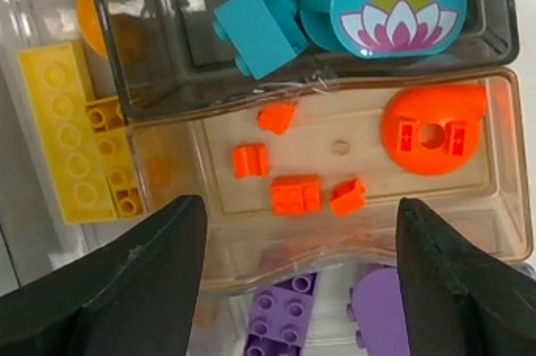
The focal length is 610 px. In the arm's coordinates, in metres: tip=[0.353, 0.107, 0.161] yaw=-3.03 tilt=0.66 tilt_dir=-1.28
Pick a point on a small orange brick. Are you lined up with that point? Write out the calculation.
Small orange brick: at (249, 156)
Where the gripper would land, going straight down: (355, 100)
Offset right in the picture: about -0.055 m
Offset up in the picture: about -0.029 m
Picture right, in the arm's axes = (cos(yaw), sin(yaw)) = (cos(-3.03), sin(-3.03)) = (-0.994, -0.111)
Picture up, in the arm's axes = (-sin(yaw), cos(yaw)) = (0.111, -0.994)
Move = offset right * picture right + offset up * picture up = -0.055 * (-0.994, -0.111) + (-0.029) * (0.111, -0.994) = (0.051, 0.035) m
Goal = tip + move = (0.353, 0.107) + (0.051, 0.035) = (0.404, 0.142) m
Distance to move = sqrt(0.051^2 + 0.035^2) = 0.062 m
Lined up (within 0.02 m)? 0.062 >= 0.02, so no
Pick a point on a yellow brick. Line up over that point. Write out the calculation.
Yellow brick: at (55, 71)
Where the gripper would land, going straight down: (355, 100)
Offset right in the picture: about -0.151 m
Offset up in the picture: about 0.015 m
Picture right, in the arm's axes = (cos(yaw), sin(yaw)) = (cos(-3.03), sin(-3.03)) = (-0.994, -0.111)
Picture up, in the arm's axes = (-sin(yaw), cos(yaw)) = (0.111, -0.994)
Move = offset right * picture right + offset up * picture up = -0.151 * (-0.994, -0.111) + 0.015 * (0.111, -0.994) = (0.152, 0.002) m
Goal = tip + move = (0.353, 0.107) + (0.152, 0.002) = (0.505, 0.109) m
Distance to move = sqrt(0.152^2 + 0.002^2) = 0.152 m
Lined up before moving (within 0.02 m)? 0.152 >= 0.02, so no
